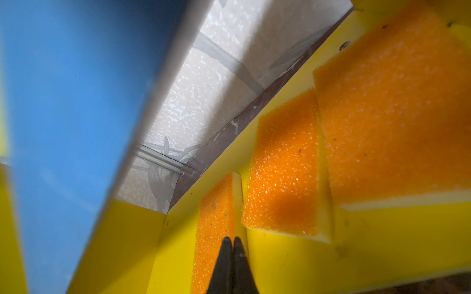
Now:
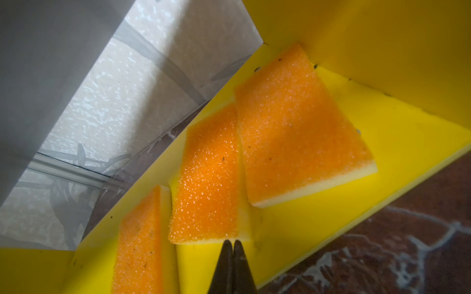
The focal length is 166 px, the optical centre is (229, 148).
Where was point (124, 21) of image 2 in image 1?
[199, 31]
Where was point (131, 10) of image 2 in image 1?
[205, 22]
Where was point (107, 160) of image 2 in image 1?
[183, 150]
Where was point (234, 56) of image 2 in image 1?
[293, 40]
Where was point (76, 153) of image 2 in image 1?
[163, 144]
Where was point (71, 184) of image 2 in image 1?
[160, 168]
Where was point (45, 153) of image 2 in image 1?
[145, 145]
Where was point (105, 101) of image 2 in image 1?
[183, 100]
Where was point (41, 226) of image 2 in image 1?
[143, 197]
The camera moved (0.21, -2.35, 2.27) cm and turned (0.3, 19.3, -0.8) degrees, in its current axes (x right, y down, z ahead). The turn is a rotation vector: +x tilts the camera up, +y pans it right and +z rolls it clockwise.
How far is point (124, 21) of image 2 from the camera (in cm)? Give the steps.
In image 1: (199, 31)
Lens distortion: small, but non-square pixels can throw off triangulation
Estimated depth ≈ 22.1 cm
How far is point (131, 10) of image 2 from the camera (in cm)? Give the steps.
In image 1: (205, 22)
Lens distortion: small, but non-square pixels can throw off triangulation
Estimated depth ≈ 21.3 cm
